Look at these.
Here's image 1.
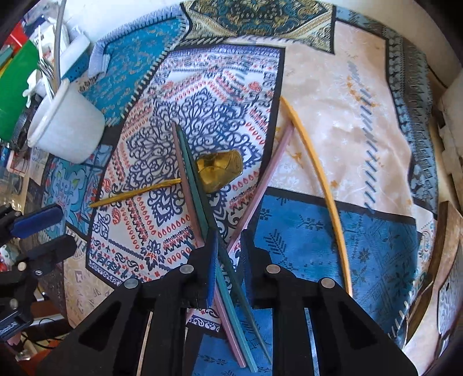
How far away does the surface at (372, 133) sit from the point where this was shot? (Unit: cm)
13 centimeters
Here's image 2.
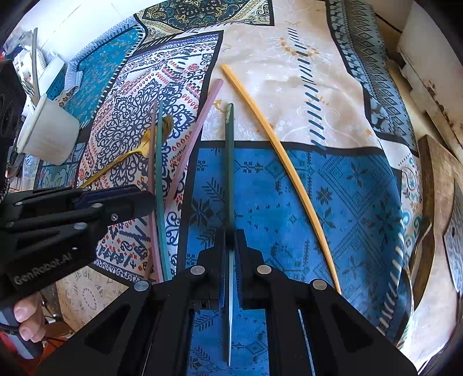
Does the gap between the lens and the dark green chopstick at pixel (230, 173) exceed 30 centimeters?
no
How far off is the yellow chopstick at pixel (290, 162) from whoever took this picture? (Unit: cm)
13 centimeters
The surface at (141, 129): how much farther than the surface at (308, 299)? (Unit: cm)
10 centimeters
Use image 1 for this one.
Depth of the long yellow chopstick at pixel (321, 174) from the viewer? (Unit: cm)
13 centimeters
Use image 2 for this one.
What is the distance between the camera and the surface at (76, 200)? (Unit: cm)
10 centimeters
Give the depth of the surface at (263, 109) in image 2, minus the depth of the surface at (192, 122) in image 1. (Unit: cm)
-2 centimeters
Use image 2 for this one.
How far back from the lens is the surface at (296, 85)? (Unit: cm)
14 centimeters
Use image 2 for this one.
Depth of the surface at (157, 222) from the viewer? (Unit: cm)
14 centimeters
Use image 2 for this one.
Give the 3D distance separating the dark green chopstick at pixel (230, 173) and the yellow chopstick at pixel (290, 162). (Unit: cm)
5 centimeters
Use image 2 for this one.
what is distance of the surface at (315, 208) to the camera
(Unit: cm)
12 centimeters
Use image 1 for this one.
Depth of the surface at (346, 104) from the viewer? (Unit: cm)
14 centimeters
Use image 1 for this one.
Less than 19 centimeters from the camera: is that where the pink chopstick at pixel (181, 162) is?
yes
